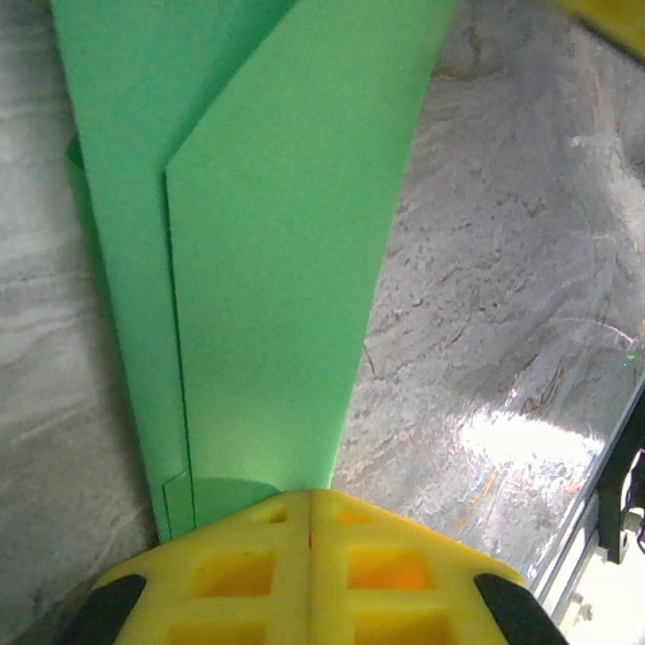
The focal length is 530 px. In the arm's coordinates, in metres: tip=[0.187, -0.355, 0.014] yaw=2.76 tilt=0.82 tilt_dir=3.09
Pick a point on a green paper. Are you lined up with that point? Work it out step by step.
Green paper: at (265, 269)
Spot straight below the gripper: (294, 515)
Offset right in the image: about -0.012 m
Offset up in the image: about 0.046 m
Image right, in the arm's axes = (cos(yaw), sin(yaw)) = (cos(2.76), sin(2.76)) = (-0.928, 0.372)
Image up, in the arm's axes = (-sin(yaw), cos(yaw)) = (-0.372, -0.928)
Move = offset right * image right + offset up * image up = -0.012 * (-0.928, 0.372) + 0.046 * (-0.372, -0.928) = (-0.006, -0.047) m
Goal = tip + move = (0.187, -0.355) + (-0.006, -0.047) = (0.181, -0.402) m
Distance to move = sqrt((-0.006)^2 + (-0.047)^2) = 0.047 m
Lined up (within 0.02 m)? 0.047 >= 0.02, so no
